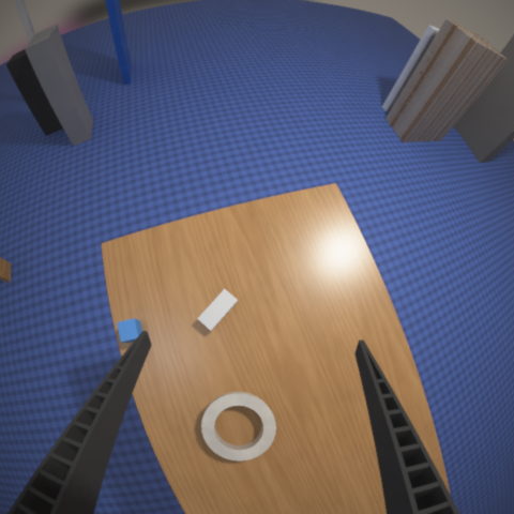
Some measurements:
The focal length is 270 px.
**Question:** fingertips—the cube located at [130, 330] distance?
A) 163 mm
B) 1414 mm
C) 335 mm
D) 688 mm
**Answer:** C

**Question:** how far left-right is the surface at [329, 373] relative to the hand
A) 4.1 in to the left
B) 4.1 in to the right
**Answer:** B

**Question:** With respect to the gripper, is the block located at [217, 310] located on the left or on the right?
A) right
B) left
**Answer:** B

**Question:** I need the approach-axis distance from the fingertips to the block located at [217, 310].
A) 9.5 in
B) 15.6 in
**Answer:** A

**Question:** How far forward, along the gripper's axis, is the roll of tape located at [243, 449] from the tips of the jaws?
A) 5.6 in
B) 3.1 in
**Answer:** B

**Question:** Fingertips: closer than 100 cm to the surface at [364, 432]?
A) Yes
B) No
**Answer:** A

